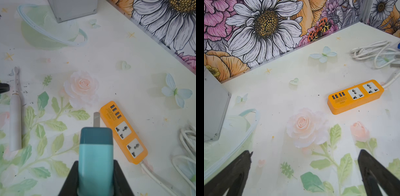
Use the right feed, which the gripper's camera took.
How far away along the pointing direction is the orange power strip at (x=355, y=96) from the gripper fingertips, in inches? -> About 8.5 in.
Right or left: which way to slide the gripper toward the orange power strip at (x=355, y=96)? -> Right.
